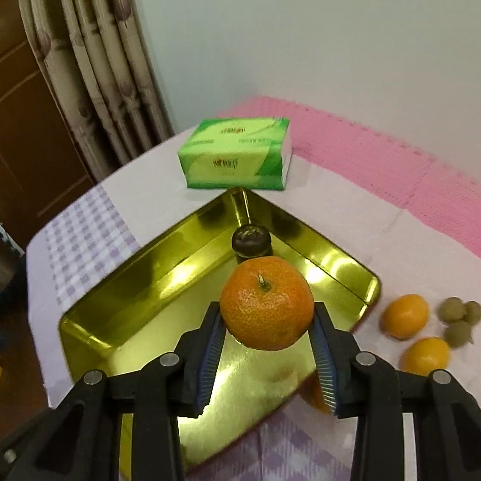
How wide is the orange at (267,299), for grasping purposes, in cm? No need to be exact. Number only. 4
The gold metal tray or the green tissue pack, farther from camera? green tissue pack
How far does the orange at (267,299) lie from the point of view of this shot, in cm? No need to be exact. Number only. 10
